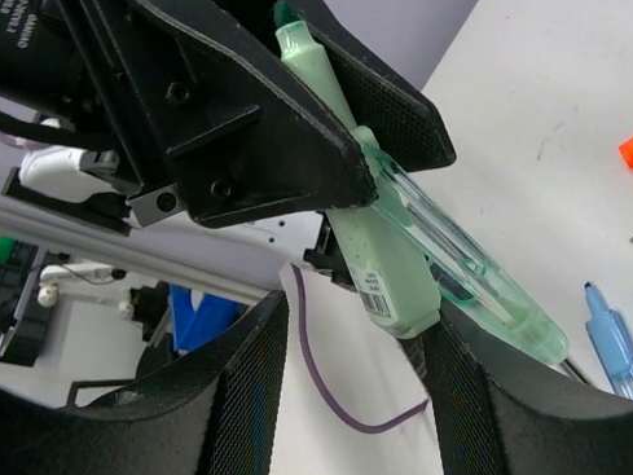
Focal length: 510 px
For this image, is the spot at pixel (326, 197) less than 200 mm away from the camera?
Yes.
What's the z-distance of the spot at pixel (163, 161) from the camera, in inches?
6.4
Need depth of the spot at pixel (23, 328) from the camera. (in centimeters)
291.5
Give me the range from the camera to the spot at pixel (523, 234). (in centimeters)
47.0
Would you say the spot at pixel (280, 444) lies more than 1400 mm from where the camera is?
No.
